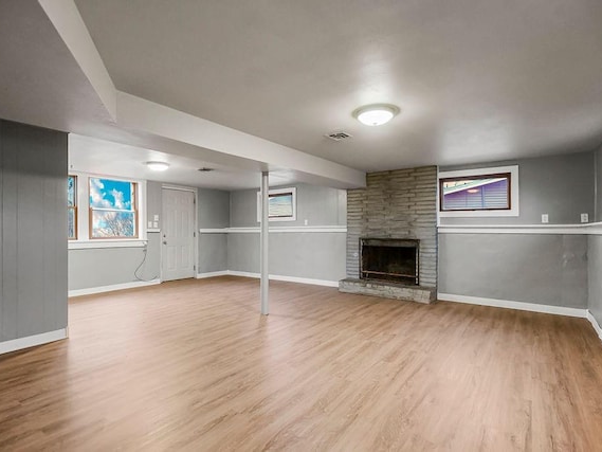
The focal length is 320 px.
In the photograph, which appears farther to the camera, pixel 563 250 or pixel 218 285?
pixel 218 285

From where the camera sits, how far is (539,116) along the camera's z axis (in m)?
3.11

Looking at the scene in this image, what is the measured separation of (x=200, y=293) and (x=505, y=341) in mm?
4812

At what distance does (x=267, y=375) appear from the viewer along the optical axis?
2.62 m

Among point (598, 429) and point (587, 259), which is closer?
point (598, 429)

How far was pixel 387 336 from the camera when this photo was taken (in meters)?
3.62

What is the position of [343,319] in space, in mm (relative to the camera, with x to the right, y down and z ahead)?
(565, 1253, 4277)

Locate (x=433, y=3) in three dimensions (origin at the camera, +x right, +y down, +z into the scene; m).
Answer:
(0.64, -1.08, 1.55)

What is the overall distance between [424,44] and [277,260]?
6.27 meters

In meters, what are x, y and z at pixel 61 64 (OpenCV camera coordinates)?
(-1.25, -0.84, 1.63)

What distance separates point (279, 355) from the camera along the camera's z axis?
3.04 metres

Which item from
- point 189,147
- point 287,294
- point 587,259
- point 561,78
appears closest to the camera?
point 561,78

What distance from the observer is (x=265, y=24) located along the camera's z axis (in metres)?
1.72

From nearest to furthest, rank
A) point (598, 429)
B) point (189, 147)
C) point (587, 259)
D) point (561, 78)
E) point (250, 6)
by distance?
1. point (250, 6)
2. point (598, 429)
3. point (561, 78)
4. point (189, 147)
5. point (587, 259)

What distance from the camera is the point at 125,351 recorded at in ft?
10.2

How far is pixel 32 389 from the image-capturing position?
2.36 m

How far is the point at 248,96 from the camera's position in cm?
262

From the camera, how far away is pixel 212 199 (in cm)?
833

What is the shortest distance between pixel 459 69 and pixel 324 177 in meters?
2.93

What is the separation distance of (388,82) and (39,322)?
4.03 metres

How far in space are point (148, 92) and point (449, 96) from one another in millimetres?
2444

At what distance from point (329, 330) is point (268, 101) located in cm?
263

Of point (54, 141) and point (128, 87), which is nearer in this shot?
point (128, 87)
